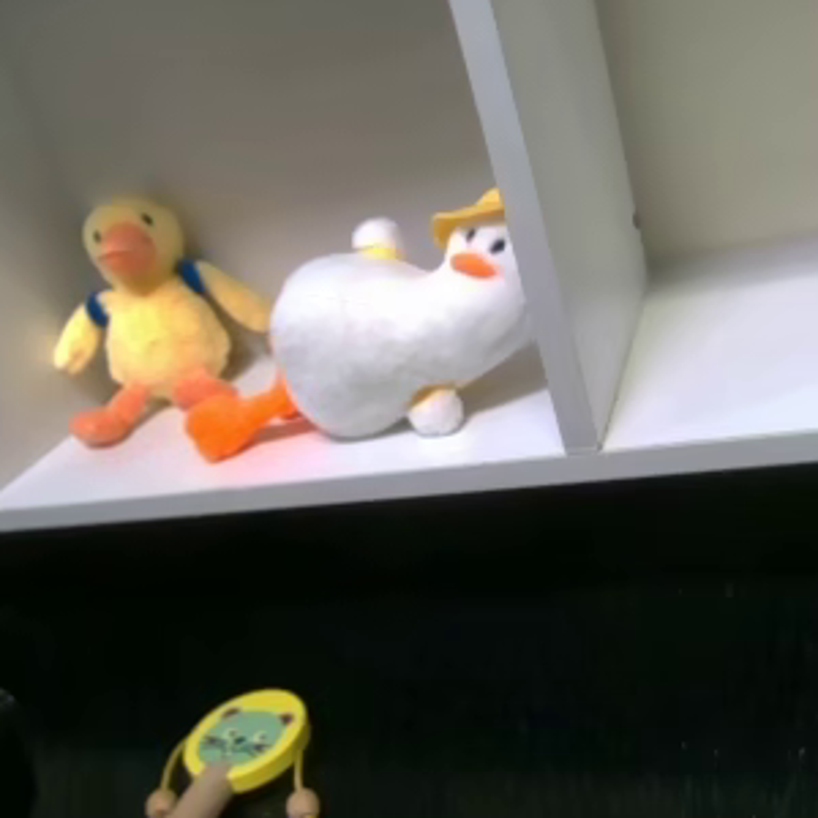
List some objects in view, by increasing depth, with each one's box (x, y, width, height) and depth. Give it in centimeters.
white duck plush toy: [185, 191, 344, 270]; 35.3 cm
yellow duck plush toy: [55, 196, 215, 251]; 46.8 cm

